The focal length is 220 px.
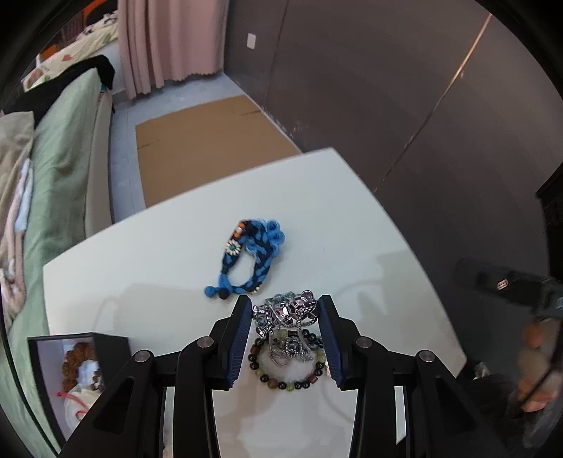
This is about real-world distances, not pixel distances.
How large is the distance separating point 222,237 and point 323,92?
2.382 ft

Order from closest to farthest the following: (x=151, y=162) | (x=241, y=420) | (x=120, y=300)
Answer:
(x=241, y=420) → (x=120, y=300) → (x=151, y=162)

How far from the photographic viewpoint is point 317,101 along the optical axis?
2.253 feet

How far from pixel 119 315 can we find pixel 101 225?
44.8 centimetres

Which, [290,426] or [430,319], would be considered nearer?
[290,426]

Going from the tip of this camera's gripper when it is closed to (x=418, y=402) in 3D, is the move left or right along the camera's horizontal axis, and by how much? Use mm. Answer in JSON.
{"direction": "right", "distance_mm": 47}

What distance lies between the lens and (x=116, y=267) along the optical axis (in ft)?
0.57

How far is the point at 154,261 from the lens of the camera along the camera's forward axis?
0.614 ft

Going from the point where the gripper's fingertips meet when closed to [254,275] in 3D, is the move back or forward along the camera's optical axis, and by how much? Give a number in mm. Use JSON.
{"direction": "forward", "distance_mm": 59}

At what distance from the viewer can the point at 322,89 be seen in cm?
63.2

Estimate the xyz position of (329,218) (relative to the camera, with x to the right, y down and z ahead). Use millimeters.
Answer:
(52, -30, 239)

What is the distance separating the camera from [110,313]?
0.511 ft

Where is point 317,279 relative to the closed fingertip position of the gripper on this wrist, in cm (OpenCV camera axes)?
(3.4, -0.1, 7.8)

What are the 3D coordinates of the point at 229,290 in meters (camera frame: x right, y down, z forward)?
(-0.047, 0.039, 0.182)

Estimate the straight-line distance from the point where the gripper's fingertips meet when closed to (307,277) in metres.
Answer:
0.08

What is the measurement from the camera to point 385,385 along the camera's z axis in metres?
0.05

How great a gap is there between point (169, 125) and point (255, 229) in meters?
1.07

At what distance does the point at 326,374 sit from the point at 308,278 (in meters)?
0.10

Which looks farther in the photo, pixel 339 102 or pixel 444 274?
pixel 339 102

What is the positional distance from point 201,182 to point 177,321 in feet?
2.32

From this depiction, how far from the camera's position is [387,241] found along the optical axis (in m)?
0.24

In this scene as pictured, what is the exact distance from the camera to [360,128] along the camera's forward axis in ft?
1.95

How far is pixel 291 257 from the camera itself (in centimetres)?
21.4

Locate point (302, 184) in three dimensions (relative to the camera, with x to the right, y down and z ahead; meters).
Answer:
(0.023, -0.073, 0.253)

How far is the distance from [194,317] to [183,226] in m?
0.09

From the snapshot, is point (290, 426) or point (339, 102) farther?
point (339, 102)

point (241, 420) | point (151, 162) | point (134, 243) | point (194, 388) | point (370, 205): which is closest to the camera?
point (194, 388)
